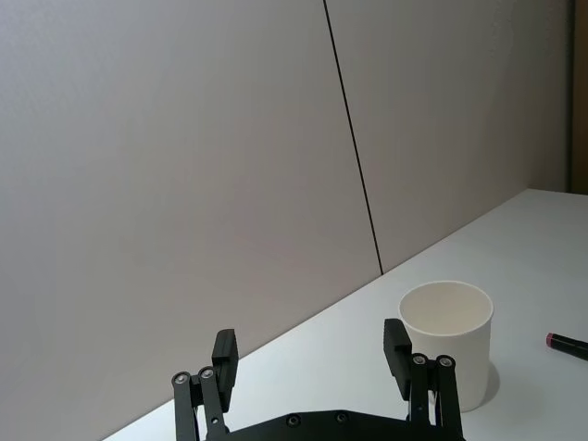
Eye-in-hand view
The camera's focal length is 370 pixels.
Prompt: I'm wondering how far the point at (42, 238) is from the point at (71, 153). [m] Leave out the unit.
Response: 0.096

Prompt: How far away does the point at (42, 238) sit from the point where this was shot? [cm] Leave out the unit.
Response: 38.6

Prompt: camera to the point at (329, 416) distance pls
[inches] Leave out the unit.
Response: 5.1

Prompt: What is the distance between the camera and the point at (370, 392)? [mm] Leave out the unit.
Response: 413

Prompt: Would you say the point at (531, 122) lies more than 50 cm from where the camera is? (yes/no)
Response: yes

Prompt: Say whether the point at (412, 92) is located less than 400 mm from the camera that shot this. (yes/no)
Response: no

